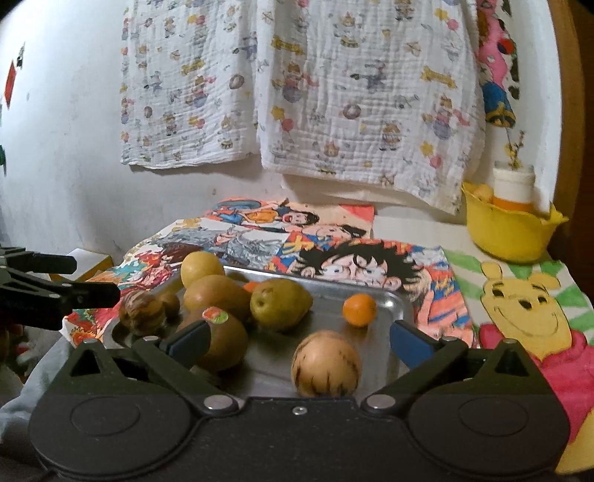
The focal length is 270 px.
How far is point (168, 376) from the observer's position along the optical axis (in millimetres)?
63

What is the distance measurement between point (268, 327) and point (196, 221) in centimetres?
35.4

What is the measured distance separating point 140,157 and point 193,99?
258 mm

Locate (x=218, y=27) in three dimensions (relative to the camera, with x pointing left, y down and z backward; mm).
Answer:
(198, -549, -479)

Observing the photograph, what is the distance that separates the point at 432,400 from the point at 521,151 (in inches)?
24.60

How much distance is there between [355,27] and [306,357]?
0.577 meters

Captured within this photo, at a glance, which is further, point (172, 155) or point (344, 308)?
point (172, 155)

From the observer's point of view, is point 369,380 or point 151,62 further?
point 151,62

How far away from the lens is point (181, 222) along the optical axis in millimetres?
529

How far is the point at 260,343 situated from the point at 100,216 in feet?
3.414

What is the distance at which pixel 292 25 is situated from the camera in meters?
0.423

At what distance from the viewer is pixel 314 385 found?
176 millimetres

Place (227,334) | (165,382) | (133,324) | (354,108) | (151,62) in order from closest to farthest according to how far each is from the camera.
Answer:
(165,382), (227,334), (133,324), (354,108), (151,62)

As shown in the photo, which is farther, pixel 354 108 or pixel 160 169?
pixel 160 169

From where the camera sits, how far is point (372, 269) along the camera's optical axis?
38.0 cm

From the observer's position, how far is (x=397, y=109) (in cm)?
46.3

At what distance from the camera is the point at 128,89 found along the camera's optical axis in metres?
0.603

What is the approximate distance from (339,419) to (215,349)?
0.173 meters

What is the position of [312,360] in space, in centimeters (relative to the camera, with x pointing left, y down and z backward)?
(-0.8, 7.2, -18.0)

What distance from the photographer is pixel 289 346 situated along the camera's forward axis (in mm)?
255

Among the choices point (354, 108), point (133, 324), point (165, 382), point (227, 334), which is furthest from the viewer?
point (354, 108)

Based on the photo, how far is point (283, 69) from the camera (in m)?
0.458

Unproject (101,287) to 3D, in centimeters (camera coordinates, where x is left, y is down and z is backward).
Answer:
(14.4, 2.4, -16.2)
